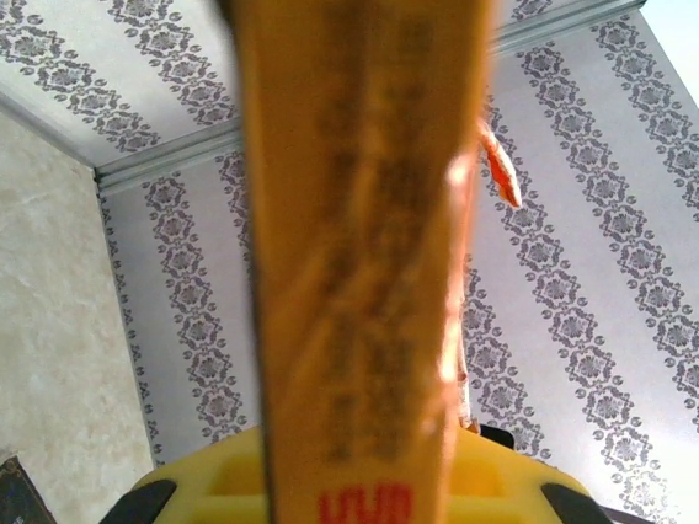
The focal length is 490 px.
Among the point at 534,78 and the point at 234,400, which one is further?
the point at 534,78

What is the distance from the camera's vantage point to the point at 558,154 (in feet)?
2.486

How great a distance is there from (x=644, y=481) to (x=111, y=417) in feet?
2.304

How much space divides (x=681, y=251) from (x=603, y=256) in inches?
4.44

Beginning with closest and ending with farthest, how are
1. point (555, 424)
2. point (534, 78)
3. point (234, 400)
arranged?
1. point (555, 424)
2. point (234, 400)
3. point (534, 78)

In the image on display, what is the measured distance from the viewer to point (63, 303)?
563 mm

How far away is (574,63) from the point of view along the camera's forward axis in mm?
786

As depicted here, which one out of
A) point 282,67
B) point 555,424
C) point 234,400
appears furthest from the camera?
point 234,400

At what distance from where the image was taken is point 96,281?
64.8 cm

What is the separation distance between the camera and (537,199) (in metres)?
0.747

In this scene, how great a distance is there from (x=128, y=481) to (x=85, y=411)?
10.4 cm

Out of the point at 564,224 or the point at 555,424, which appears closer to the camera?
the point at 555,424

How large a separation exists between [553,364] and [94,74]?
0.736m

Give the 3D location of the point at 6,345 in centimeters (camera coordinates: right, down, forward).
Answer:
(-32.4, 7.9, 45.7)

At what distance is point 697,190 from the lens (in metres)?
0.724

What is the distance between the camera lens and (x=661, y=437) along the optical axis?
2.182 ft

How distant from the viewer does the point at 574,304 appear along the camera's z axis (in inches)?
27.98

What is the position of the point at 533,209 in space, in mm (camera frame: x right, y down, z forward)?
(285, -81, 744)

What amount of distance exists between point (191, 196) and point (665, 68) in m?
0.804

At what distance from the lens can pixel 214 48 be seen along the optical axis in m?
0.633

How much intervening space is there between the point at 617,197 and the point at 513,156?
0.550 ft

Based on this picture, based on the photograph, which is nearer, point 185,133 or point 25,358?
point 25,358

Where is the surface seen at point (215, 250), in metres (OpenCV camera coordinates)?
(-0.215, -0.019, 0.783)
